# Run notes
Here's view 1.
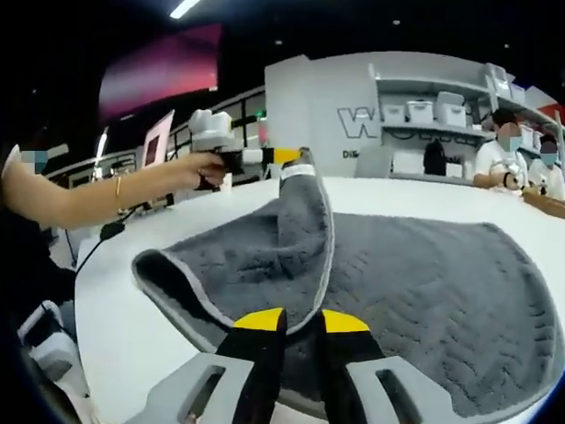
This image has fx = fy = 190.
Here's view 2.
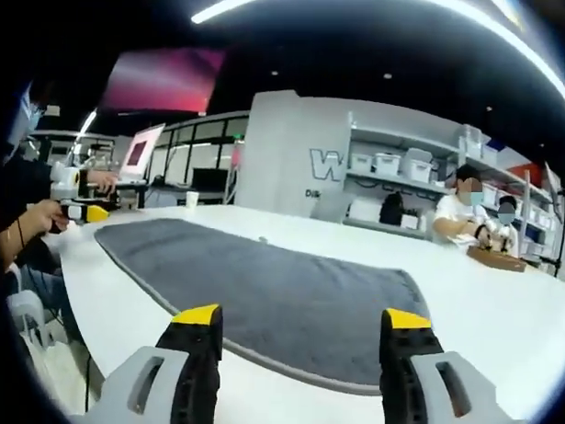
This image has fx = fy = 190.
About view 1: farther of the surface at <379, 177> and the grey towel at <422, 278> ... The surface at <379, 177>.
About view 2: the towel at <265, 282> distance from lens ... 280 mm.
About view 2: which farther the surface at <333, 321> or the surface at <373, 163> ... The surface at <373, 163>.
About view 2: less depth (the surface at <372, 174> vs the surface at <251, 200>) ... The surface at <372, 174>.
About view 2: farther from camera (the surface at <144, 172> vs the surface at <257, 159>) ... The surface at <257, 159>.
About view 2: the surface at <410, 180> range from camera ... 1801 mm.
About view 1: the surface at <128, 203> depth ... 242 mm.
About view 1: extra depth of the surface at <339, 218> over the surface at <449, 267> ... 200 mm.
